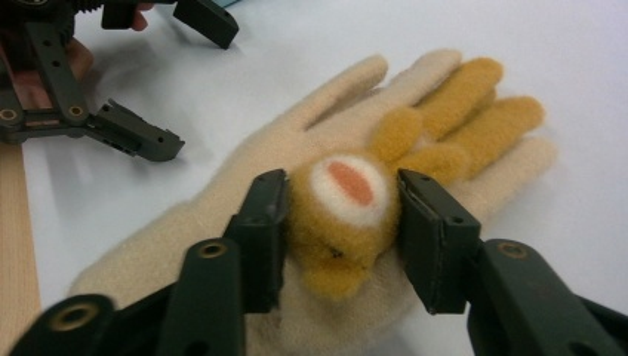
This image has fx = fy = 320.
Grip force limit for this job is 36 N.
Q1. What is the depth value of the point at pixel (413, 149)? Round it.
A1. I'd estimate 11 centimeters.

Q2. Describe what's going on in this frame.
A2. A black two-jaw gripper is closed around a fuzzy mustard-colored lump with a white and orange oval patch, on top of a cream fuzzy glove. The glove lies on a white surface with some of its fingers mustard-colored. Another black gripper-like mechanism is at the top left, with part of a person's hand visible behind it.

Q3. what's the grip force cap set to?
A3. It's set to 36 N.

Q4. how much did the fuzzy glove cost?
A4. Can't tell the price from the photo.

Q5. So how far away from us is the surface at (268, 198) in this picture? Round it.
A5. About 8 centimeters.

Q6. How much distance separates the camera from the crumpled orange-tan fleece glove at pixel (356, 215)? Round it.
A6. That's 8 centimeters.

